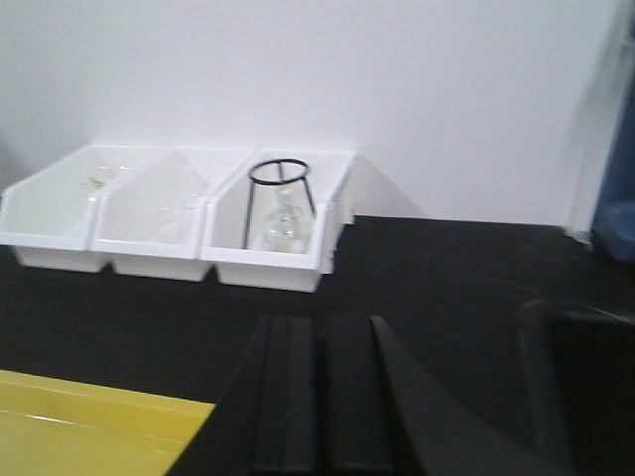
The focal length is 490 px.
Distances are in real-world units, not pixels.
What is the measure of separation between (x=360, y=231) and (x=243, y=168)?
0.656 ft

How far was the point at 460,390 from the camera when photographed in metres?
0.472

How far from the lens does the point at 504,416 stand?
17.42 inches

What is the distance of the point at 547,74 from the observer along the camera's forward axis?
0.629 m

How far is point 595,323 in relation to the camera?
54.2 centimetres

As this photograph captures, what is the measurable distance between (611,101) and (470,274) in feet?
0.905

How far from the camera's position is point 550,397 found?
0.461m

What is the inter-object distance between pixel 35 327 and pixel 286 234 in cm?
32.8

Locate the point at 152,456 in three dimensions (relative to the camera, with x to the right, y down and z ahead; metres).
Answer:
(-0.144, 0.203, 0.431)

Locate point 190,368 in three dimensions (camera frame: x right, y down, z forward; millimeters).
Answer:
(-136, 154, 522)

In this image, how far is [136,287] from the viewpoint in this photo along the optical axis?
663 millimetres

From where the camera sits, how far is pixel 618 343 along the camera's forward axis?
0.520m

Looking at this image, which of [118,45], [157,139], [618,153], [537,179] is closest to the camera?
[618,153]

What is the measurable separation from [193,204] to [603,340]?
0.610 meters

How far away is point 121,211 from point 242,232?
0.563 ft

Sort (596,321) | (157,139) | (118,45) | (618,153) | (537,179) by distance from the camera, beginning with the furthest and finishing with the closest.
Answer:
(157,139) → (118,45) → (537,179) → (618,153) → (596,321)

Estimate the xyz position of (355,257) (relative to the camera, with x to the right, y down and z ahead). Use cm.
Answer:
(5.2, 4.8, 68.6)

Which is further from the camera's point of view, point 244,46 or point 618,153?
point 244,46

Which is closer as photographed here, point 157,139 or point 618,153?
point 618,153

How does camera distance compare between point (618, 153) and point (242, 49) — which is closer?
point (618, 153)

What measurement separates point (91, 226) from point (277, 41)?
359mm

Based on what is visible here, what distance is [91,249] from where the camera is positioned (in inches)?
25.57

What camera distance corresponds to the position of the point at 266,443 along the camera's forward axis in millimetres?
73
